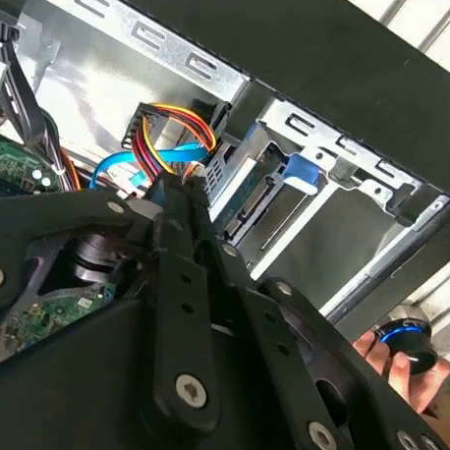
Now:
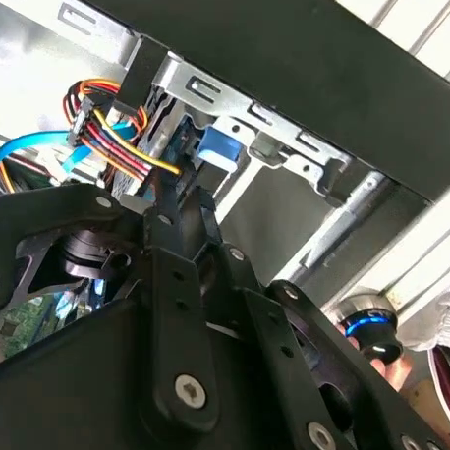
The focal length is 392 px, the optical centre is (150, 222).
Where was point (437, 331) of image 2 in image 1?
out of view
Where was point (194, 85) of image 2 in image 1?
[292, 121]
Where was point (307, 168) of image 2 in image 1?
[378, 191]
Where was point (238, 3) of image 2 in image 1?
[340, 56]
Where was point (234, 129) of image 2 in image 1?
[317, 156]
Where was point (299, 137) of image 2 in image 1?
[378, 165]
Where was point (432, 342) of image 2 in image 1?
out of view
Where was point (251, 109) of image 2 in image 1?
[338, 141]
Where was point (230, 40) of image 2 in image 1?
[330, 86]
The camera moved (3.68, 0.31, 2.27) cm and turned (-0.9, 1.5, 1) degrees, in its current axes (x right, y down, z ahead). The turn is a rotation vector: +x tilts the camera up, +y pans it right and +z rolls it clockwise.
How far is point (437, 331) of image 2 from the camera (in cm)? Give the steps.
Match in image 1: out of view, so can't triangulate
Depth by eye ≈ 67.2 cm
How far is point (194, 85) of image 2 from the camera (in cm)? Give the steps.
Match in image 1: (292, 121)
Lens distortion: small
With the camera's turn undone = (292, 121) rotated by (0.9, -1.5, -1) degrees = (279, 113)
Disparity in x = 279 - 194 = 85 px
Pixels from centre = 279 - 150 = 129 px
Depth = (focal length · move right - pixels from centre · move ahead) / disparity = (392 · 3.68 - 129 · 2.27) / 85 = (1442.56 - 292.83) / 85 = 1149.73 / 85 = 13.5 cm
